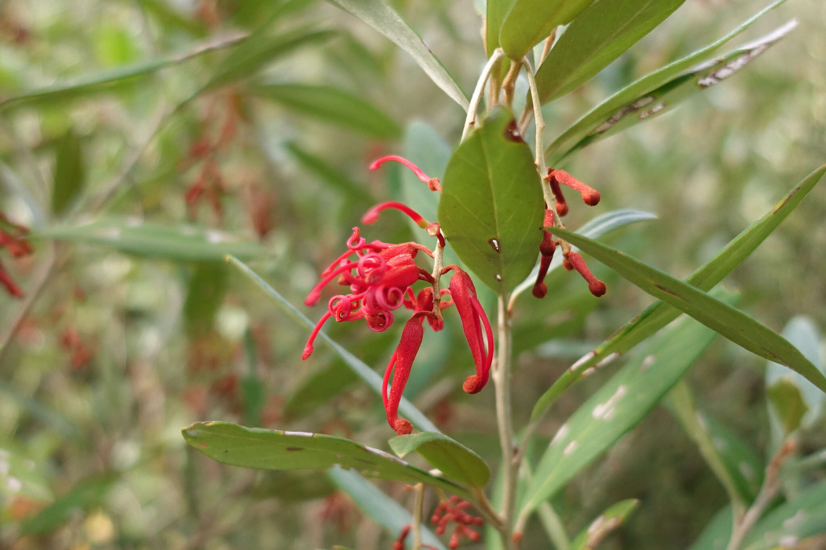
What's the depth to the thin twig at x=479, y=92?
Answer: 11.2 centimetres
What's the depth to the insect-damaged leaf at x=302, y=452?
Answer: 12.5 centimetres
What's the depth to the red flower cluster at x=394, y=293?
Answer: 11.7 centimetres
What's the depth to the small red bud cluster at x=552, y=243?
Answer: 11.5 centimetres
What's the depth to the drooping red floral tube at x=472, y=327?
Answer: 11.6 centimetres
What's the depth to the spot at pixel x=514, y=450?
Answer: 14.8 centimetres
